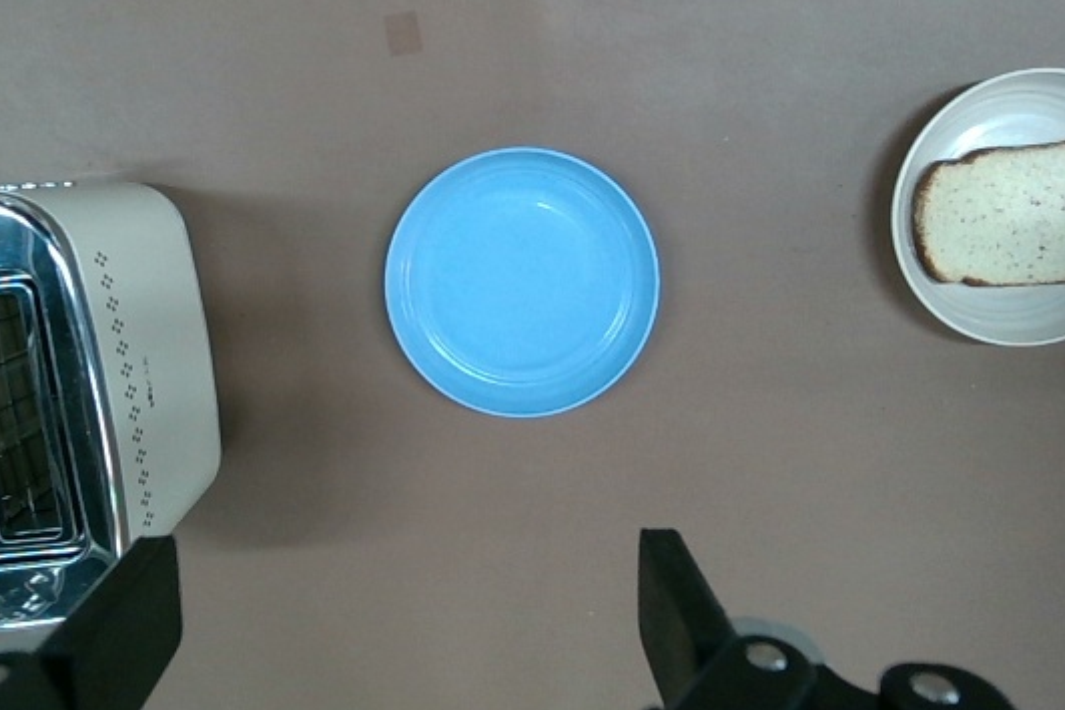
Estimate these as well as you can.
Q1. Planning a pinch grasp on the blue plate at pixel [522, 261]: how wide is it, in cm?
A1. Roughly 20.0 cm

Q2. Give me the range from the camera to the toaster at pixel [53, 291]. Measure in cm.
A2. Roughly 41.2 cm

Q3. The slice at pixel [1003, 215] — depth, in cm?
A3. Roughly 55.5 cm

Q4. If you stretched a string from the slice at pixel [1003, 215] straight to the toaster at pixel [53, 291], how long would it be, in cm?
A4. Roughly 62.6 cm

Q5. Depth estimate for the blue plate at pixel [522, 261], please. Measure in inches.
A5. Roughly 22.8 in

